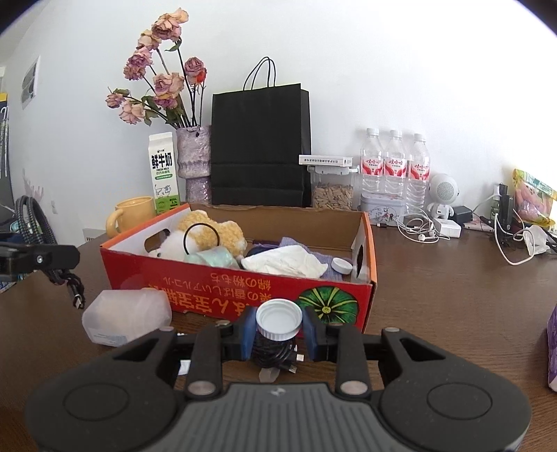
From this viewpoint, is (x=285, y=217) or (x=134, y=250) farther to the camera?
(x=285, y=217)

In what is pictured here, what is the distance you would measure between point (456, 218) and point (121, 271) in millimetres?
725

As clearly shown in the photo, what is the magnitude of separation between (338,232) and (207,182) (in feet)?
1.470

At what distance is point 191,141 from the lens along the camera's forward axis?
635 millimetres

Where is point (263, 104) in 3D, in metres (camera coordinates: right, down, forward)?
(-0.038, -0.360, 0.562)

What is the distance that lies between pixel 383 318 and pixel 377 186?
1.435ft

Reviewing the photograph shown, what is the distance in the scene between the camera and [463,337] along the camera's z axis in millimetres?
220

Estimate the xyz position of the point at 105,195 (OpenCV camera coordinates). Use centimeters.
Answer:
(-80.5, -25.9, 98.4)

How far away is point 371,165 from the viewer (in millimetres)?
596

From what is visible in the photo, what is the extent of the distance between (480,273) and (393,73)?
1.765 ft

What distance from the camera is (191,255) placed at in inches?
11.03

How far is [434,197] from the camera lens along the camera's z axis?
573mm

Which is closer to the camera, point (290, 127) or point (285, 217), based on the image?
point (285, 217)

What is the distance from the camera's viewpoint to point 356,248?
37.5 centimetres

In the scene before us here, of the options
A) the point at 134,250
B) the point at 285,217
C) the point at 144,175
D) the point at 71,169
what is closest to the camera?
the point at 134,250

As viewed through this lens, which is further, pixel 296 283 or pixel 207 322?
pixel 207 322

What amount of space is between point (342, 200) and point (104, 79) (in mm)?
1124

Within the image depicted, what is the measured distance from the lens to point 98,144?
88.7 centimetres

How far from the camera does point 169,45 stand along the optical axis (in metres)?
0.625

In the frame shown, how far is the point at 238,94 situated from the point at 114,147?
0.660 m

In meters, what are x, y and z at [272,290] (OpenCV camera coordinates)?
(-0.006, 0.035, 0.226)

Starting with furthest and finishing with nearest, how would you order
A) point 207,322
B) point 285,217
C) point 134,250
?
1. point 285,217
2. point 134,250
3. point 207,322

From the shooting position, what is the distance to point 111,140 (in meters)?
0.858
